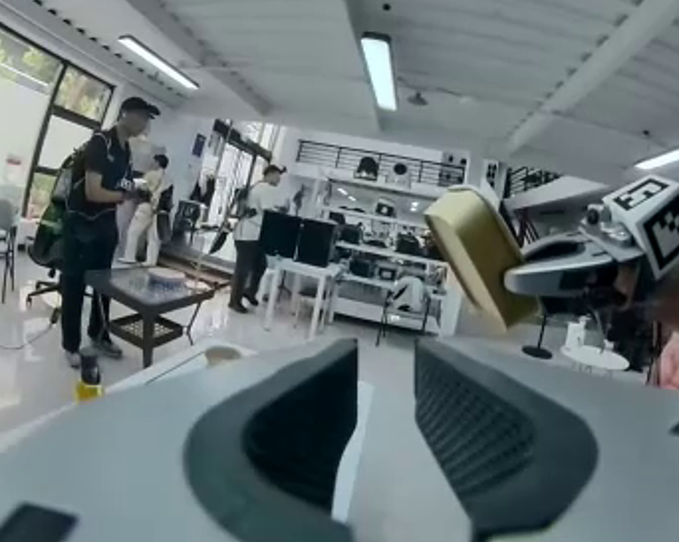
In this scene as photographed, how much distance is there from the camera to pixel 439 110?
327.0cm

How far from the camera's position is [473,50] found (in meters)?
1.865

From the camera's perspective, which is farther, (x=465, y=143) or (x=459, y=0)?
(x=465, y=143)

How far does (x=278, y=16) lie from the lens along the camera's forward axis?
1985 millimetres

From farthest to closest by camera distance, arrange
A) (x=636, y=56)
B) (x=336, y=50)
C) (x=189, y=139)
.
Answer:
(x=189, y=139)
(x=336, y=50)
(x=636, y=56)

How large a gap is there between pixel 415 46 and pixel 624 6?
1.651m

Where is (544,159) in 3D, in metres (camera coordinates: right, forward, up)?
(3.136, 3.703, 1.591)

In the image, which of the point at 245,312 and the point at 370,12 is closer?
the point at 370,12

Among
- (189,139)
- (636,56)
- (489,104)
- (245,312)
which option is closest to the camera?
(636,56)

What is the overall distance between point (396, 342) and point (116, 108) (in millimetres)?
5243

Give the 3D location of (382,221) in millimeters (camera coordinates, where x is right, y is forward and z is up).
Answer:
(569, 3970, 659)

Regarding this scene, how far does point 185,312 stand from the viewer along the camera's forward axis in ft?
10.210

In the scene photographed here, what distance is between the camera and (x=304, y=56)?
2.609m

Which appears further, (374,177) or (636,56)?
(374,177)

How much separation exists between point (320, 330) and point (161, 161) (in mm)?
3560

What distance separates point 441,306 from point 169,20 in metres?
4.575

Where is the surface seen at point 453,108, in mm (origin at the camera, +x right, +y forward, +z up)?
(1387, 3124, 1971)

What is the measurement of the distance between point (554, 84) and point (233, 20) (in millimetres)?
3115

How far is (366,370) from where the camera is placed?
289.8 centimetres

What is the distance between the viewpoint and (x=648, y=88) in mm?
1449

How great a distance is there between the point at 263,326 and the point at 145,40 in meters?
3.719

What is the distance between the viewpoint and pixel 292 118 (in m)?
4.222

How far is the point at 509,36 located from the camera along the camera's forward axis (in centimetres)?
155.5
